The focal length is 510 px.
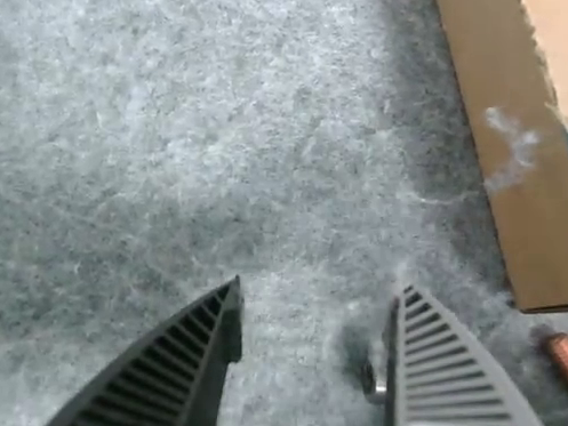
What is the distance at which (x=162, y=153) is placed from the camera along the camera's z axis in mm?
174

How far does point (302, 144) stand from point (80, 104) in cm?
7.8

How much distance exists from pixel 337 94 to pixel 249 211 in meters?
0.054

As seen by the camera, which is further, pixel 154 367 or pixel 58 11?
pixel 58 11

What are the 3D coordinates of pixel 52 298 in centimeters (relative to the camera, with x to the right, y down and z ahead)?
(-7.3, 2.7, 16.0)

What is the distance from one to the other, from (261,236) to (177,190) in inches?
1.26

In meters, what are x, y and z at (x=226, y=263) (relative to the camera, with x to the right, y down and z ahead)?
(-0.019, 0.016, 0.168)

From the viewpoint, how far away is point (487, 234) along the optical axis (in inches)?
7.05

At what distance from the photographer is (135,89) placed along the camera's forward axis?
18.0 cm

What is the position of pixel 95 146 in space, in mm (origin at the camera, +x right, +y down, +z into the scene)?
(-64, -22, 173)

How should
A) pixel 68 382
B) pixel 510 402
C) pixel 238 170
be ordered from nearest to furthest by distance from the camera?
pixel 510 402 → pixel 68 382 → pixel 238 170

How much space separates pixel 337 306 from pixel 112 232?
7.7 cm

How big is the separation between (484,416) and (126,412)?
58 millimetres

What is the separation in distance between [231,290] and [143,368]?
3.5cm

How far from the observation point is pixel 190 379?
0.328ft

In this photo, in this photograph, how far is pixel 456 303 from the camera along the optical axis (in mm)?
173

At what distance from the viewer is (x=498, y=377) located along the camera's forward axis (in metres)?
0.090

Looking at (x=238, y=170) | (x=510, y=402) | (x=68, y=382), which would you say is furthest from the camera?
(x=238, y=170)

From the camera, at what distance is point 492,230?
180 millimetres

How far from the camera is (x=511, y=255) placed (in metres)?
0.171

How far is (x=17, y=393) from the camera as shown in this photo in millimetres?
153

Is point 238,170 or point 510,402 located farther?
point 238,170

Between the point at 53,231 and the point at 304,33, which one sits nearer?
the point at 53,231
